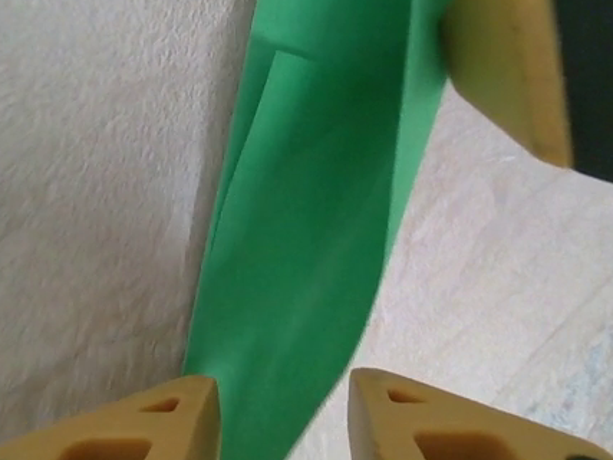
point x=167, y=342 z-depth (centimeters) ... 10
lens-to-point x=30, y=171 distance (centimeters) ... 8
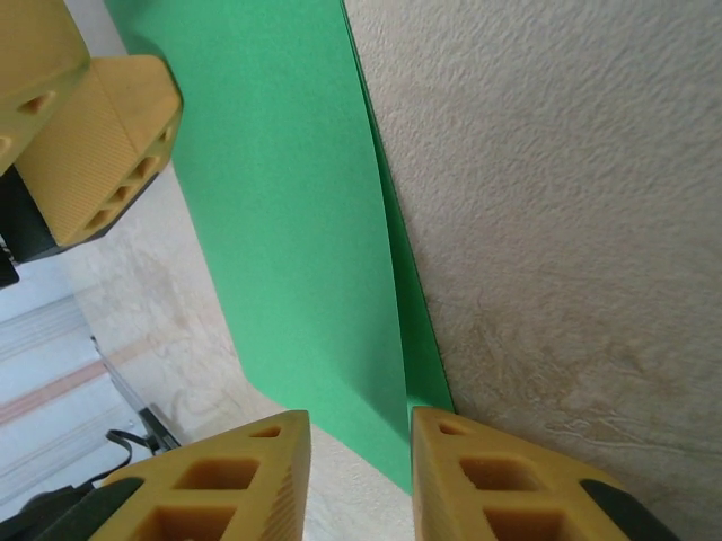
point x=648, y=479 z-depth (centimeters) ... 7
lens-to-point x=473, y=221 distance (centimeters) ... 7
